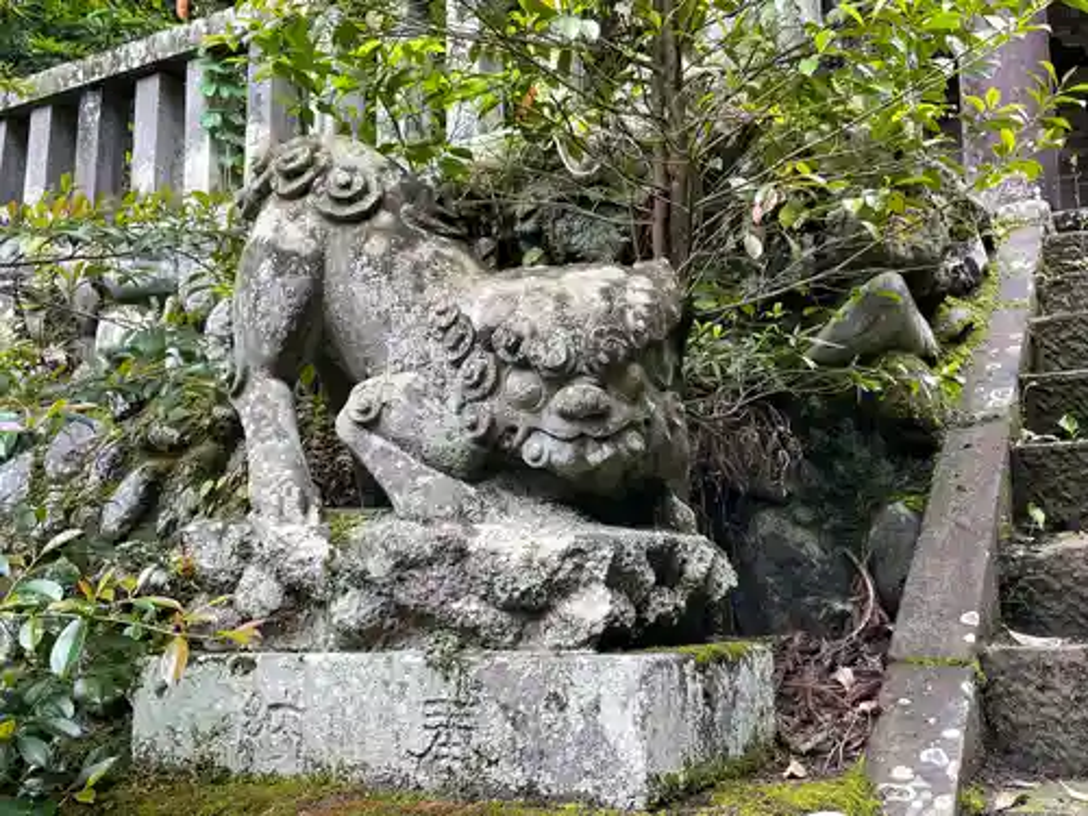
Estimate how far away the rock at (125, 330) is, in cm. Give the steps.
Edge pixels: (95, 354), (149, 310)
Real size ≈ 24.5 cm
Size in the image = sqrt((149 - 95)^2 + (354 - 310)^2) = 70 px
Focal length ≈ 1050 px
Depth = focal length * real size / size in the image = 1050 * 24.5 / 70 = 367.5 cm
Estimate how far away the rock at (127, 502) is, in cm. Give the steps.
Edge pixels: (155, 463), (101, 537)
Real size ≈ 26.9 cm
Size in the image = sqrt((155 - 101)^2 + (537 - 463)^2) = 92 px
Depth = focal length * real size / size in the image = 1050 * 26.9 / 92 = 307.0 cm
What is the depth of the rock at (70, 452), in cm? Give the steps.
Edge pixels: (88, 418), (50, 479)
Real size ≈ 23.8 cm
Size in the image = sqrt((88 - 50)^2 + (479 - 418)^2) = 72 px
Depth = focal length * real size / size in the image = 1050 * 23.8 / 72 = 347.1 cm
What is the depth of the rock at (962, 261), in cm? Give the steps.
Edge pixels: (979, 233), (938, 291)
Real size ≈ 24.8 cm
Size in the image = sqrt((979 - 938)^2 + (291 - 233)^2) = 71 px
Depth = focal length * real size / size in the image = 1050 * 24.8 / 71 = 366.8 cm
